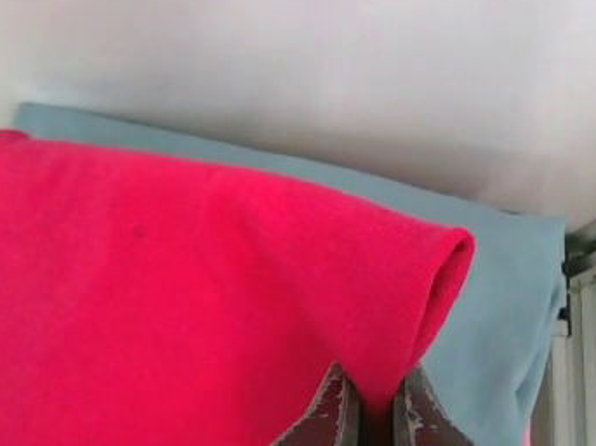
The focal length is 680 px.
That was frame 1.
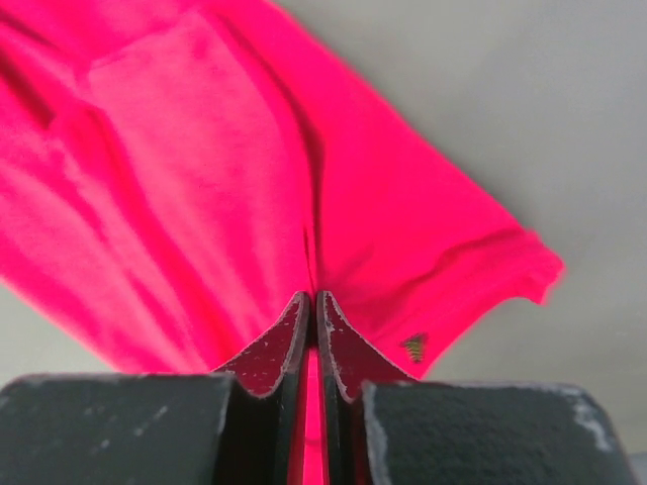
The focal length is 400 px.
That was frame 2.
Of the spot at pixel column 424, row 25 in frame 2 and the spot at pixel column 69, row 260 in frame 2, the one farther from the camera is the spot at pixel column 69, row 260 in frame 2.
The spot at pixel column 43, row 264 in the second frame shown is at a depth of two hundred twenty-five millimetres.
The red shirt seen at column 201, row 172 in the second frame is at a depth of one hundred ninety-eight millimetres.
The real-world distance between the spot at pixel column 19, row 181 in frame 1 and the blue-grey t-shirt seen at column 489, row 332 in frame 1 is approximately one hundred seventy-eight millimetres.
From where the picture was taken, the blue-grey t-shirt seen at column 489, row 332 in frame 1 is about two hundred seventy millimetres away.
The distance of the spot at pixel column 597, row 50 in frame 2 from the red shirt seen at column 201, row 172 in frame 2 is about two hundred millimetres.
